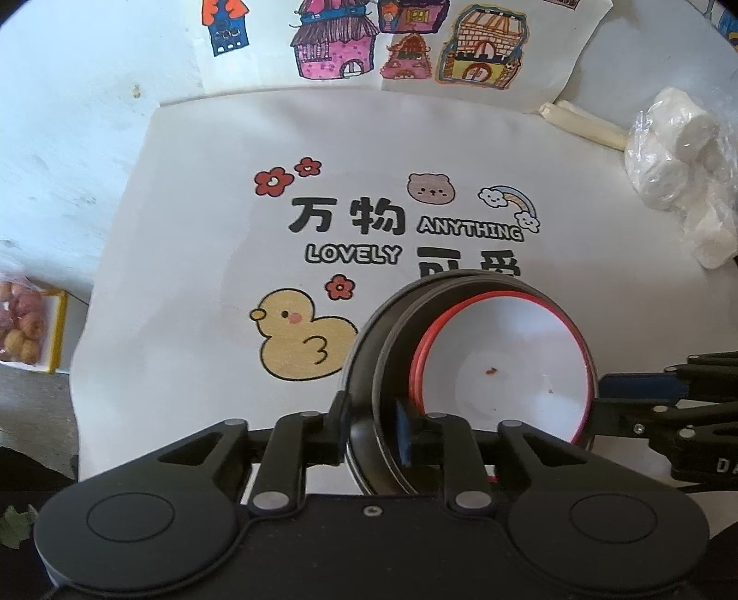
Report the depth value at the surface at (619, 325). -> 24.5 centimeters
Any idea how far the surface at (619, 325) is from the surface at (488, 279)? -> 17.5 centimeters
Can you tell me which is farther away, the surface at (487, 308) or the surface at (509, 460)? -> the surface at (487, 308)
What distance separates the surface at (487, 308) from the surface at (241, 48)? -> 32.0 centimeters
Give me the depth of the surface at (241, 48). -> 23.7 centimeters
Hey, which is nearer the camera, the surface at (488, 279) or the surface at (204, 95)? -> the surface at (488, 279)
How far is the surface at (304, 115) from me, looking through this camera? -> 28.1 centimeters
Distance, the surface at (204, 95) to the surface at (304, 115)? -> 12.7 centimeters
